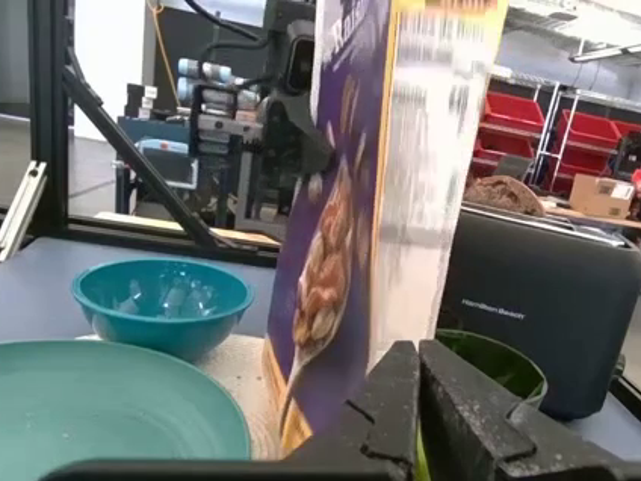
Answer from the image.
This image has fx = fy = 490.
For someone being photographed and looking back at this camera, is the green plate at pixel (3, 410) on their left or right?
Answer: right
If the small teal bowl at pixel (164, 304) were pushed to the left in the image, would it end up nearer the photo's centre?
Answer: no
Suppose you stand behind the camera facing the same way. Which shoulder, left or right, is the green plate at pixel (3, 410) closer to?
Answer: left
Starting from the centre of the picture, which direction leads toward the small teal bowl at pixel (164, 304), right or left?
Answer: left
